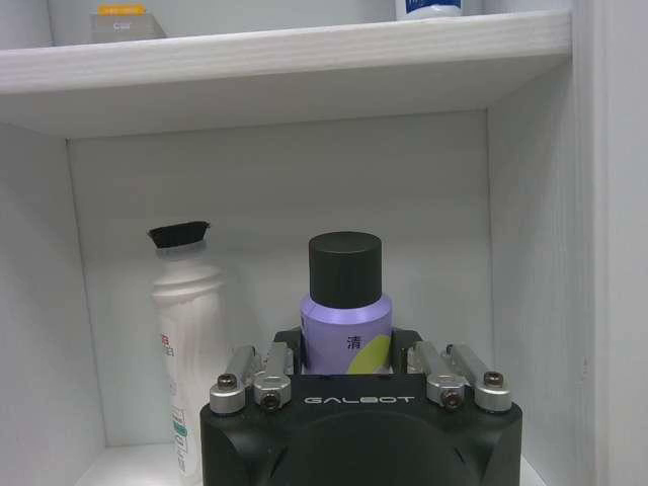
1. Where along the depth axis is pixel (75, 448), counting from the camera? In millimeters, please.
235 mm
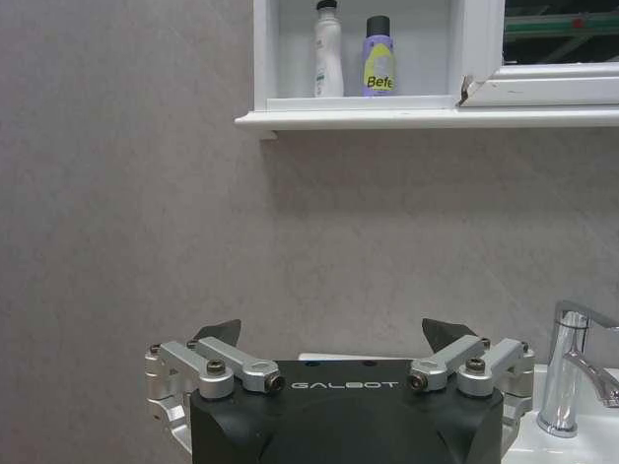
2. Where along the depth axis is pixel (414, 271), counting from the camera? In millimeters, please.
638 mm
